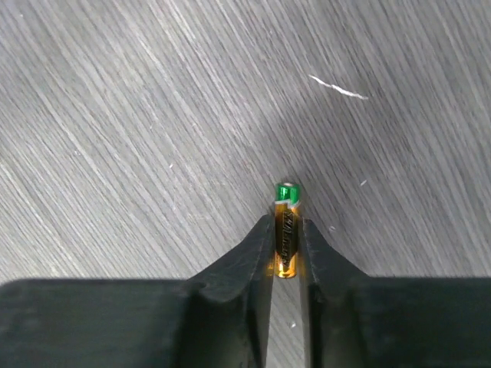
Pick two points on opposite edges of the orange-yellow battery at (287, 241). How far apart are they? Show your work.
Physical size ≈ 4.1 cm
Edges: (287, 277), (288, 182)
Size in the image = √((288 − 287)² + (277 − 182)²) = 95 px
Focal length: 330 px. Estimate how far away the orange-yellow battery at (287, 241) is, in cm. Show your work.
Depth = focal length × physical size ÷ size in the image = 330 × 4.1 ÷ 95 = 14.2 cm
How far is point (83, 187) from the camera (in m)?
0.15
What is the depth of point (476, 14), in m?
0.13
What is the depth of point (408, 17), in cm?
13.2
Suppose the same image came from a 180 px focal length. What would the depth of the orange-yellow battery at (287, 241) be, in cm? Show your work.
Depth = focal length × physical size ÷ size in the image = 180 × 4.1 ÷ 95 = 7.8 cm
